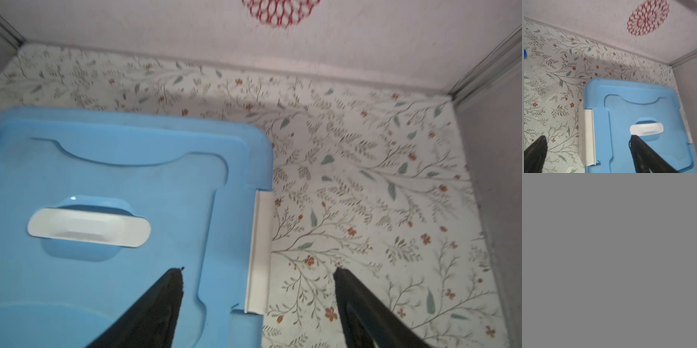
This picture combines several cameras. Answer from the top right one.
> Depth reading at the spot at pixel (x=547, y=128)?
28.8 cm.
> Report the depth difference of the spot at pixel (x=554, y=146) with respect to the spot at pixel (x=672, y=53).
-47.7 cm.
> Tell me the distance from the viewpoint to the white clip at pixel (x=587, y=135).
18.8 cm.
